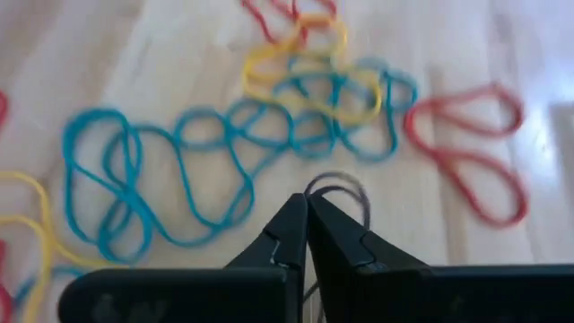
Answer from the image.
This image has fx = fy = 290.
Operator: Compute the depth of the spot at (x=196, y=266) in camera coordinates. Measure in cm.
Robot: 12.1 centimetres.
Operator: How far away does the spot at (x=231, y=208) sit from the point where this was shot? Measure in cm.
Robot: 13.2 centimetres.
Operator: If you stretched a string from the spot at (x=231, y=208) straight to the spot at (x=52, y=56), how long would it be? Measure in cm.
Robot: 13.0 centimetres.
Operator: What's the camera depth reading for the spot at (x=31, y=25)? Measure in cm.
Robot: 16.3 centimetres.
Operator: Check whether the spot at (x=365, y=111) lies at a greater depth than the spot at (x=91, y=187).
Robot: Yes.
Operator: For this image, determine the depth of the spot at (x=533, y=258). Measure in cm.
Robot: 13.6 centimetres.
